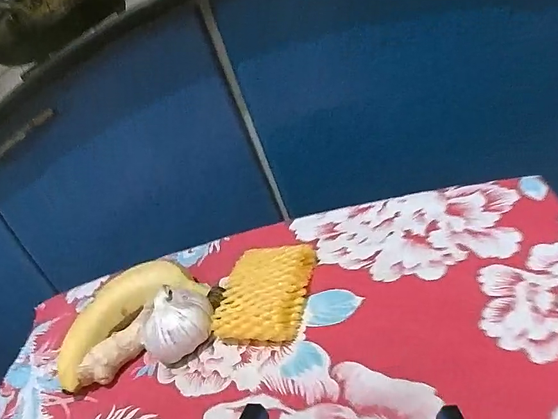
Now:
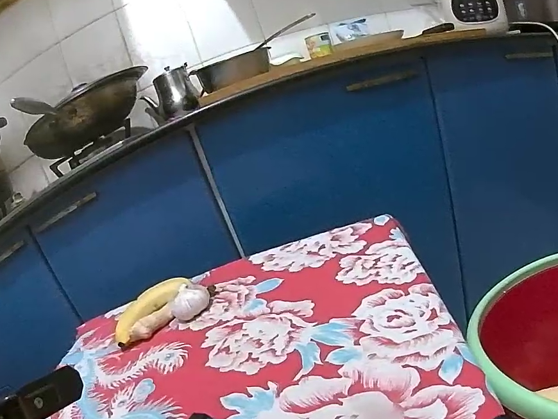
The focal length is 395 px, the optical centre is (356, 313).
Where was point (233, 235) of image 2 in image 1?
[265, 166]
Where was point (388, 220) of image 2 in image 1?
[547, 191]
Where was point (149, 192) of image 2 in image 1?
[133, 103]
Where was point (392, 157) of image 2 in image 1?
[516, 77]
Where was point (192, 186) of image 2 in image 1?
[201, 91]
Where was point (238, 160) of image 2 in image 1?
[279, 53]
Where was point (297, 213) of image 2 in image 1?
[368, 140]
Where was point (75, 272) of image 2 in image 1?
[36, 223]
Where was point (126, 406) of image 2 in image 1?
out of view
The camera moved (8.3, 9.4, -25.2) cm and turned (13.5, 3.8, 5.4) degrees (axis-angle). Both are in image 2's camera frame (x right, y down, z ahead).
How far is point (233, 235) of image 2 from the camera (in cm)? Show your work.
In image 1: (265, 166)
Lens distortion: too large to triangulate
Depth by eye: about 72.9 cm
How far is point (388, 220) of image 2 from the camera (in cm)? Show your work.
In image 1: (547, 191)
Lens distortion: too large to triangulate
Depth by eye: about 56.7 cm
